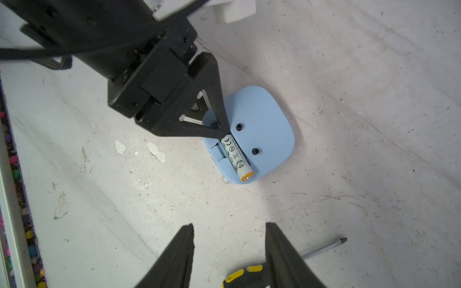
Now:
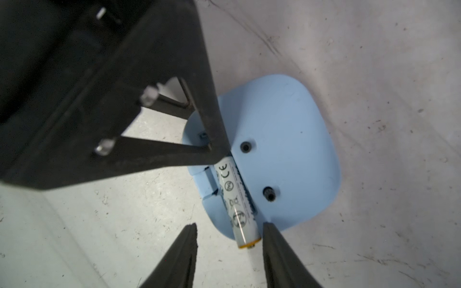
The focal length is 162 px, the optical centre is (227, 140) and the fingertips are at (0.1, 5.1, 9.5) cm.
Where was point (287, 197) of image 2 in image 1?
[266, 153]
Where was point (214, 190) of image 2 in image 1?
[223, 156]
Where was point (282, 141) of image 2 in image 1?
[259, 122]
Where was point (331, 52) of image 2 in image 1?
[283, 71]
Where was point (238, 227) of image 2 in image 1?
[240, 168]
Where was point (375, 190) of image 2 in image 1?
[324, 151]
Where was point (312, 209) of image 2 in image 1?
[281, 158]
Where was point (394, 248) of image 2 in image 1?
[343, 187]
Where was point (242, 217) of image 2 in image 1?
[241, 162]
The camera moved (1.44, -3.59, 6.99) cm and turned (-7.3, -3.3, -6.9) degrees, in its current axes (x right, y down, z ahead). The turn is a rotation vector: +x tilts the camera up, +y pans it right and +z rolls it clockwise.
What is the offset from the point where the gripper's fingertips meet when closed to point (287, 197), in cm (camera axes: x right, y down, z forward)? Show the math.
Match in image 1: (266, 153)
Lens distortion: small
With the camera's turn undone = (266, 153) rotated by (7.3, 3.3, 6.9) degrees = (275, 138)
Shift in y = 138 − 197 = -59 px
Pixels from centre = 138 − 140 = -2 px
Depth = (focal length × move down − pixels from centre × move ahead) / shift = (162 × (-3.59) − (-2) × 6.99) / (-59) = (-581.58 − (-13.98)) / (-59) = -567.6 / (-59) = 9.6 cm
Right of the camera ≈ 3.6 cm
Down from the camera ≈ 3.2 cm
From the fingertips = (right, down, depth) − fingertips = (3.6, 3.2, 9.6) − (0.1, 5.1, 9.5) = (3.5, -1.9, 0.1) cm
Between the fingers? maybe
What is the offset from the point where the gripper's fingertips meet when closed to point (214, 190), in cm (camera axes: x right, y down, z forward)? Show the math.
Match in image 1: (223, 156)
Lens distortion: small
With the camera's turn undone = (223, 156) rotated by (7.3, 3.3, 6.9) degrees = (232, 135)
Shift in y = 135 − 190 = -55 px
Pixels from centre = 135 − 140 = -5 px
Depth = (focal length × move down − pixels from centre × move ahead) / shift = (162 × (-3.59) − (-5) × 6.99) / (-55) = (-581.58 − (-34.95)) / (-55) = -546.63 / (-55) = 9.9 cm
Right of the camera ≈ -0.8 cm
Down from the camera ≈ 2.9 cm
From the fingertips = (right, down, depth) − fingertips = (-0.8, 2.9, 9.9) − (0.1, 5.1, 9.5) = (-0.9, -2.2, 0.4) cm
Between the fingers? maybe
